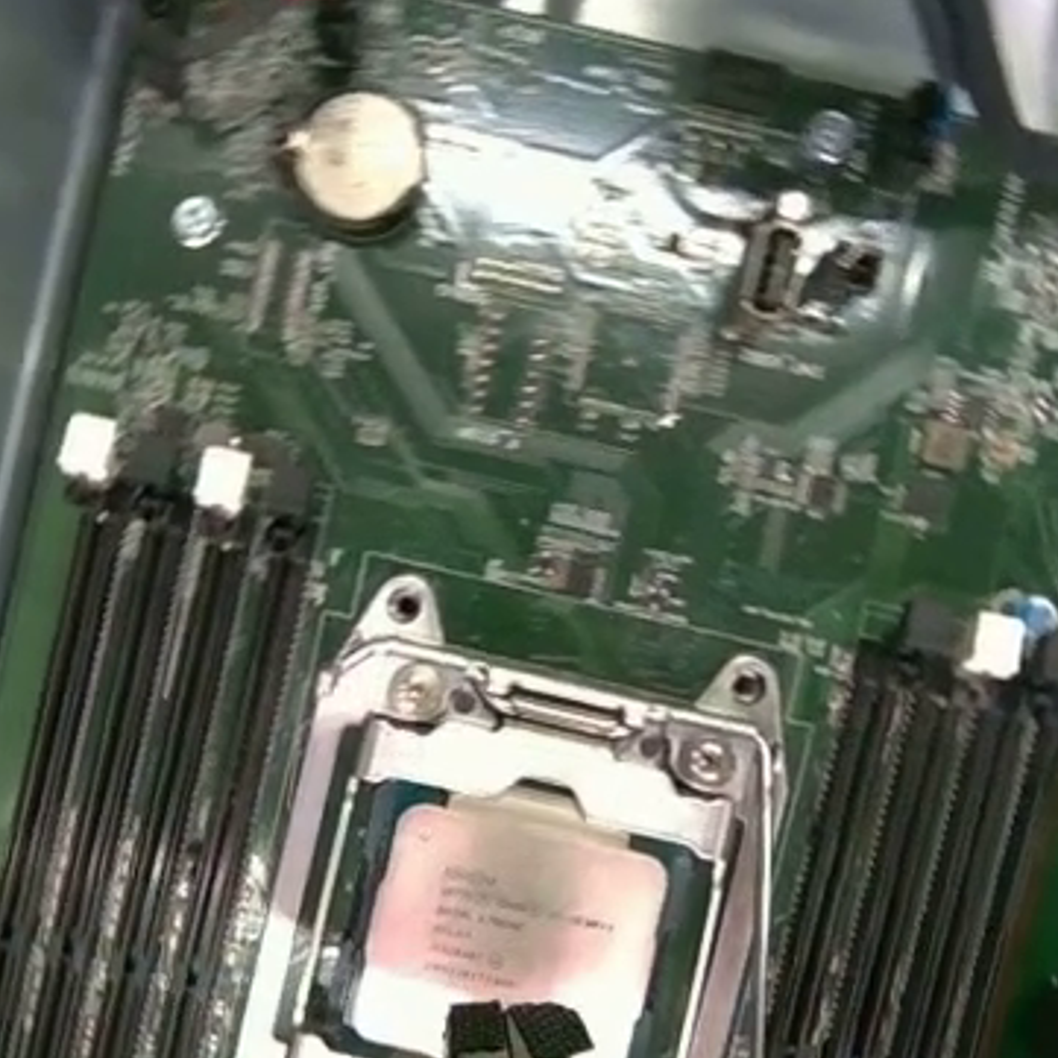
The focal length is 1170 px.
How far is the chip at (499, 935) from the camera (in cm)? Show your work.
Actual span ≈ 4.3 cm
Edges: (374, 906), (648, 971)
Apparent span = √((648 − 374)² + (971 − 906)²) = 282 px
Depth = focal length × actual span ÷ apparent span = 1170 × 4.3 ÷ 282 = 17.8 cm
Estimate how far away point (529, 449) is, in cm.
18.5
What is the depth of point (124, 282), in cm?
18.6
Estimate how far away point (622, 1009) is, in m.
0.178
